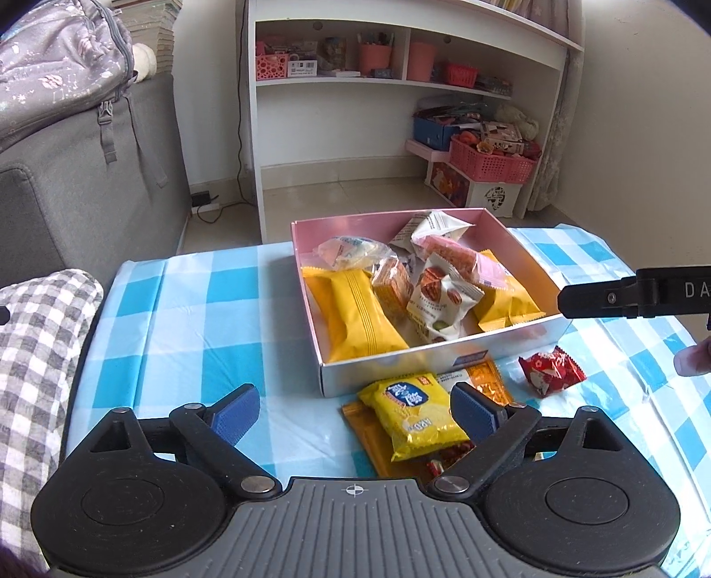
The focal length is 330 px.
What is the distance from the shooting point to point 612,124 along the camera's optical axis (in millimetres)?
702

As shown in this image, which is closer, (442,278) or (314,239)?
(442,278)

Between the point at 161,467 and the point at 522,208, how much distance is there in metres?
1.342

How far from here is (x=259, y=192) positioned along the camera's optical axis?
806mm

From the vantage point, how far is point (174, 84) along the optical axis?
29.81 inches

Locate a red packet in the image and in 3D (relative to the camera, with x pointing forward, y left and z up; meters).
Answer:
(549, 371), at (0.237, -0.158, -0.052)

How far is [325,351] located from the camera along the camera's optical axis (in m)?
0.275

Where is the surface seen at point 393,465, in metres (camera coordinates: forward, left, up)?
(0.209, -0.026, -0.108)

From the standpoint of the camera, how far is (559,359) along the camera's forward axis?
0.250 metres

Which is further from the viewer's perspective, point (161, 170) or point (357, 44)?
point (357, 44)

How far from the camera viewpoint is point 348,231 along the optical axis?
37.4 cm

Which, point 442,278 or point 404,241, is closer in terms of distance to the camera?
point 442,278

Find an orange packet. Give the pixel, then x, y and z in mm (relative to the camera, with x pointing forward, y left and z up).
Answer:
[487,380], at (260, -110, -61)

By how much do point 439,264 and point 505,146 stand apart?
35.25 inches

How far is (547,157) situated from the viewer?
0.964 metres

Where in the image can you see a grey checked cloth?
(40, 347)

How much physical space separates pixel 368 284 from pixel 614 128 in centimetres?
107.1

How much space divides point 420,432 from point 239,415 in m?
0.114

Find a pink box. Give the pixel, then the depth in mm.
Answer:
(529, 262), 334 mm

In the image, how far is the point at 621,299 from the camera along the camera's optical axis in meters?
0.120

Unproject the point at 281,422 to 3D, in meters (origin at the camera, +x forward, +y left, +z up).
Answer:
(0.234, 0.056, -0.086)

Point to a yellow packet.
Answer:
(416, 416)
